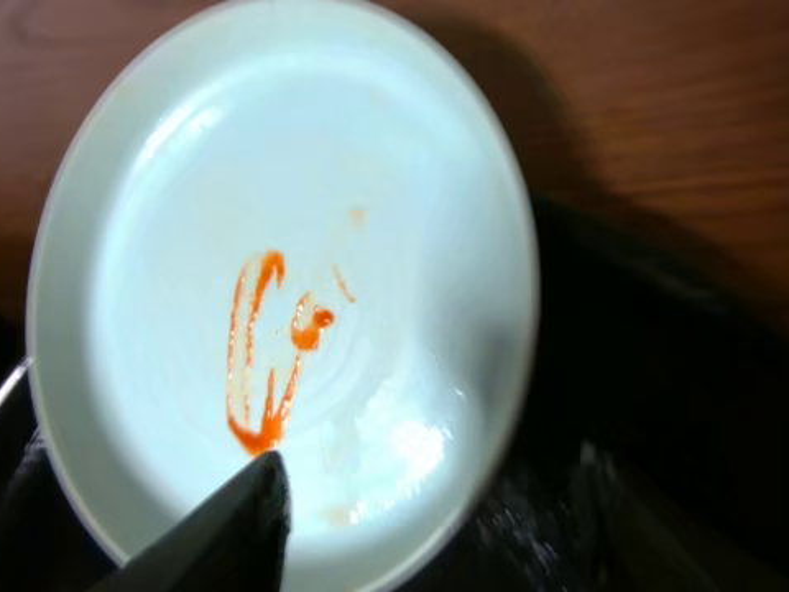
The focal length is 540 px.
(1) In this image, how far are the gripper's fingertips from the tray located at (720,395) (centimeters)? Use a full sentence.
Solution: Right now, the tray located at (720,395) is 8 centimeters from the gripper tips.
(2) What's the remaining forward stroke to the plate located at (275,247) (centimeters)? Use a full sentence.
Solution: The remaining forward travel before the fingers are even with the plate located at (275,247) is 10 centimeters.
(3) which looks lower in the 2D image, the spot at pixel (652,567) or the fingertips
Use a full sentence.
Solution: In the 2D image, the spot at pixel (652,567) appears lower than the fingertips.
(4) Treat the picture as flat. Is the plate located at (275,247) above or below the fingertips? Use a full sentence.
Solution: In the picture, the plate located at (275,247) is above the fingertips.
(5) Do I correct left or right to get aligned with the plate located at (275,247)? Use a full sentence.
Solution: The plate located at (275,247) lies to the gripper's left.
